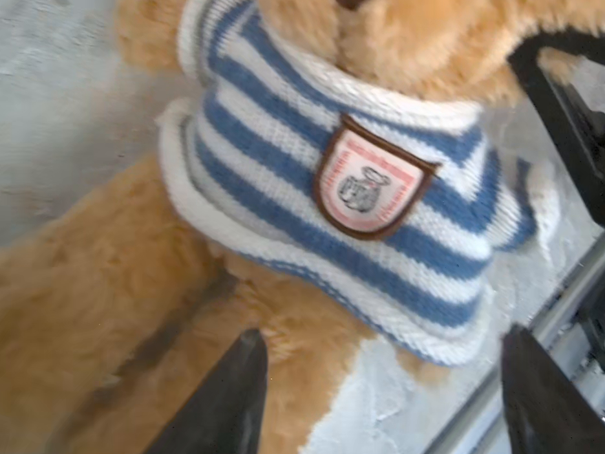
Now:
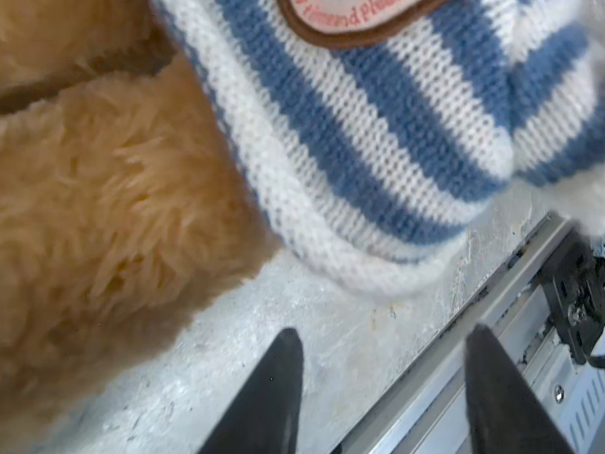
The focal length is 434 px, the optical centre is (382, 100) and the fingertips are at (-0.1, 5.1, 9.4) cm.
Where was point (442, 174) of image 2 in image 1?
[462, 273]
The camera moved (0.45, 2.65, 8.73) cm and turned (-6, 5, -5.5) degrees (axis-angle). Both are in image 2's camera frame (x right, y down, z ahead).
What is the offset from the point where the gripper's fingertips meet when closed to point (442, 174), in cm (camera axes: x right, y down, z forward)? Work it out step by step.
In image 1: (462, 273)
Lens distortion: small, but non-square pixels can throw off triangulation
Depth by eye ≈ 7.8 cm
Right of the camera = (x − centre x) × depth ÷ focal length = (442 − 382) × 7.8 ÷ 434 = 1.1 cm
Down from the camera = (y − centre y) × depth ÷ focal length = (174 − 100) × 7.8 ÷ 434 = 1.3 cm
Offset = (right, down, depth) − fingertips = (1.1, 1.3, 7.8) − (-0.1, 5.1, 9.4) = (1.2, -3.8, -1.6) cm
Between the fingers? no
